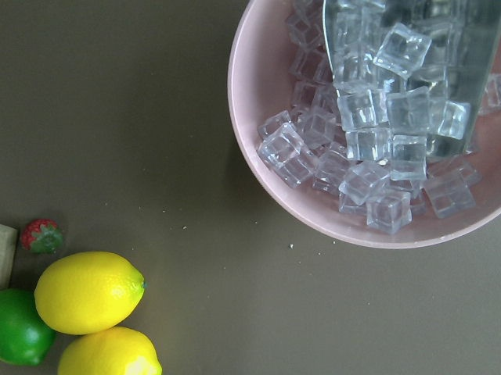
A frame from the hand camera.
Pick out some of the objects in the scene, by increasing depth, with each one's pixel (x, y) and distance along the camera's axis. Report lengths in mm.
- clear ice cube: [403, 50]; 216 mm
- clear ice cube: [454, 123]; 219 mm
- clear ice cube: [408, 112]; 221 mm
- clear ice cube: [408, 162]; 227 mm
- clear ice cube: [357, 111]; 229 mm
- clear ice cube: [365, 144]; 231 mm
- clear ice cube: [388, 210]; 234 mm
- clear ice cube: [448, 194]; 234 mm
- clear ice cube: [362, 180]; 236 mm
- clear ice cube: [459, 163]; 243 mm
- clear ice cube: [284, 151]; 252 mm
- clear ice cube: [333, 164]; 257 mm
- clear ice cube: [346, 205]; 260 mm
- pink bowl: [260, 85]; 267 mm
- clear ice cube: [271, 124]; 268 mm
- yellow lemon: [85, 292]; 282 mm
- yellow lemon: [115, 350]; 291 mm
- green lime: [25, 339]; 304 mm
- red strawberry: [41, 235]; 319 mm

